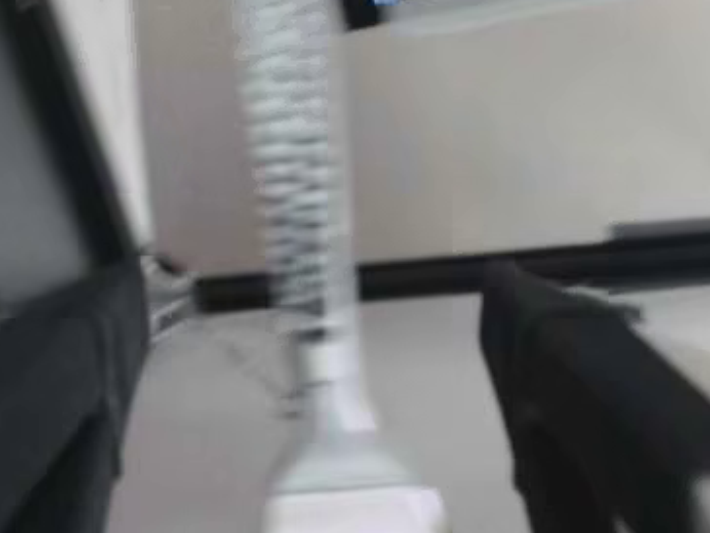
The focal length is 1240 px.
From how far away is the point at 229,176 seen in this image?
2.757 ft

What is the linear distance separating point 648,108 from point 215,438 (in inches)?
13.19

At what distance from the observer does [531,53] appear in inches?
31.14

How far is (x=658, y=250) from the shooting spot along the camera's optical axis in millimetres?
769

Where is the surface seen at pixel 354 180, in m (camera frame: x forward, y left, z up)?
(0.822, 0.001, 0.057)

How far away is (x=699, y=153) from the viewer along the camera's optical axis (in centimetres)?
77.6

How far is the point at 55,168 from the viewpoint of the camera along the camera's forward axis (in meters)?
0.745

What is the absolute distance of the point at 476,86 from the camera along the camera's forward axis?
80.1cm

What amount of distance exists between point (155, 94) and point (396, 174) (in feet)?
0.576

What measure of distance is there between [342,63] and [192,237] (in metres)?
0.155

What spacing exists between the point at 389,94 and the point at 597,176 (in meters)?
0.144

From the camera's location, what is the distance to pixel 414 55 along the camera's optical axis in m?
0.807

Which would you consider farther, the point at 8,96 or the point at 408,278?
the point at 408,278

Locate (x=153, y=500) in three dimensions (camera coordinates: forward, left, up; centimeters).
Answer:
(70.9, 11.6, -13.5)

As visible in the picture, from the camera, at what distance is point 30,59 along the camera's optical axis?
0.719 meters

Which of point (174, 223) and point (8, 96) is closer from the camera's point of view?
point (8, 96)
